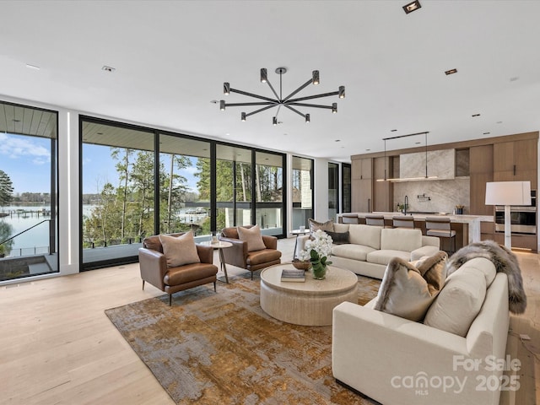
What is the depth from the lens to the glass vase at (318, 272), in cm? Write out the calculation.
Edges: (319, 262), (319, 280)
Physical span across the line of sight ≈ 20.6 cm
Apparent span = 280 − 262 = 18 px
Focal length ≈ 270 px
Distance = focal length × physical span ÷ apparent span = 270 × 20.6 ÷ 18 = 309.0 cm
